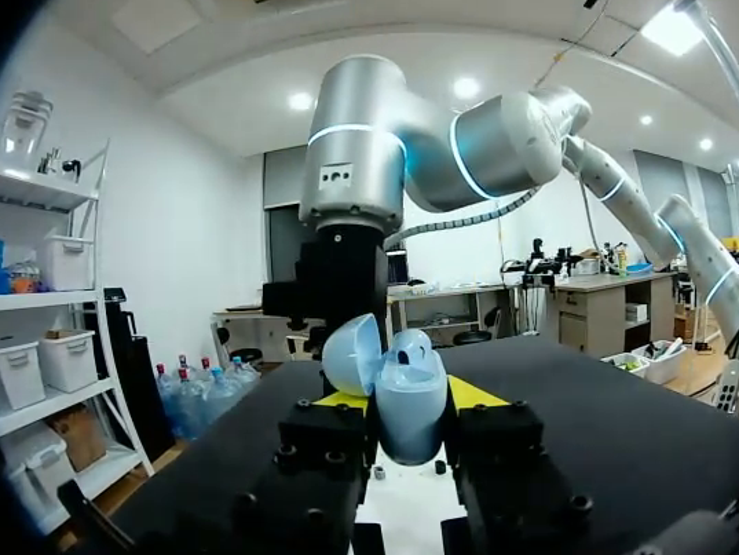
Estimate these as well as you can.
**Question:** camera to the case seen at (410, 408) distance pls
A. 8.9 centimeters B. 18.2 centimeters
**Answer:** A

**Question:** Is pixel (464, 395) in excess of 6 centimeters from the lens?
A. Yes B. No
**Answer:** A

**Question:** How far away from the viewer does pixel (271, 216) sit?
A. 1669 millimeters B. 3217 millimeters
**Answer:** B

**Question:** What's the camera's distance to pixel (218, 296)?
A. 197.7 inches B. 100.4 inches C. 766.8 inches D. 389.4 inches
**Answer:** B

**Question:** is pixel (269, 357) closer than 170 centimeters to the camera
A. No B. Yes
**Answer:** A

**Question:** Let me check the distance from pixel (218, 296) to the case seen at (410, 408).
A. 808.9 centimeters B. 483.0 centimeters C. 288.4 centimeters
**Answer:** C

